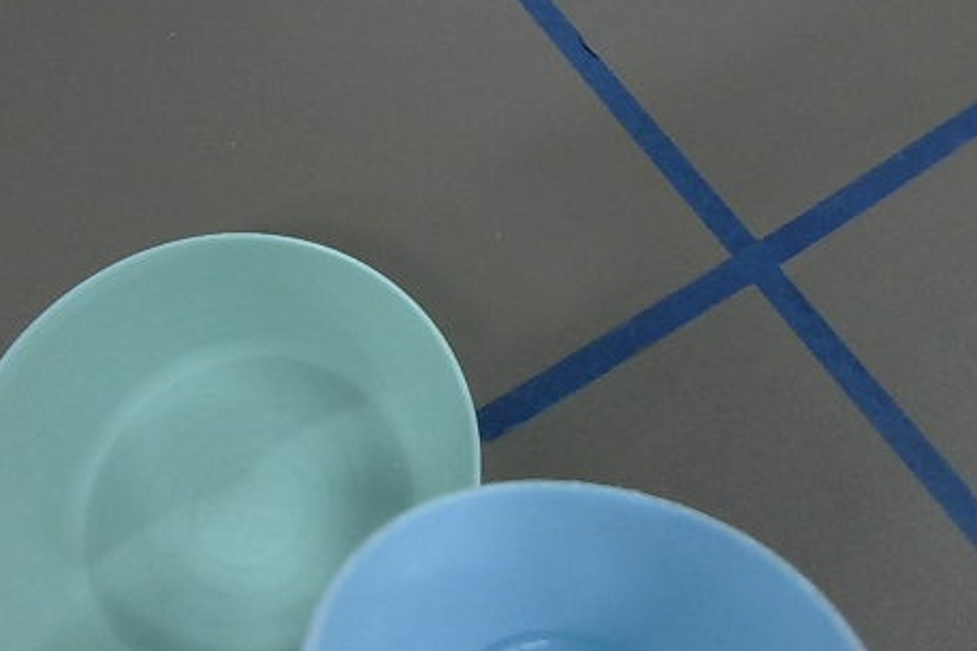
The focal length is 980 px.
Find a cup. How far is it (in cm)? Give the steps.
Position in the image: (519, 605)
Edge pixels: (321, 605), (830, 605)
Size in the image = 830 − 321 = 509 px
True size ≈ 8.3 cm
Depth = focal length × true size ÷ size in the image = 980 × 8.3 ÷ 509 = 16.0 cm
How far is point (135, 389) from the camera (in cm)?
26.9
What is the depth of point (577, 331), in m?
0.289
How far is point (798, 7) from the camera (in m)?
0.350
